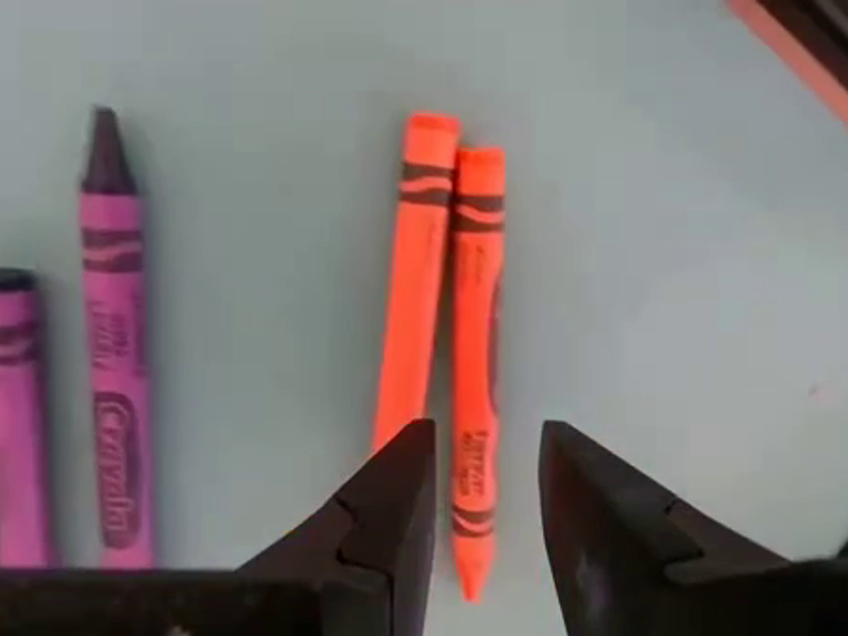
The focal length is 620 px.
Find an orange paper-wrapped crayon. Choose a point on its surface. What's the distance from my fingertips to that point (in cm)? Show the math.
Where the fingertips would meet: at (483, 449), depth ≈ 10.9 cm
Orange paper-wrapped crayon: at (479, 161), depth ≈ 10.3 cm
Forward = object depth − fingertip depth = 10.3 − 10.9 = -0.6 cm
Right of the fingertips ≈ -0.1 cm
Down from the fingertips ≈ -4.9 cm
Total distance = √(forward² + right² + down²) = √((-0.6)² + (-0.1)² + (-4.9)²) = 4.9 cm
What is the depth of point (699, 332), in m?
0.126
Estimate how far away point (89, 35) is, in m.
0.090
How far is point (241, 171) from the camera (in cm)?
9.9
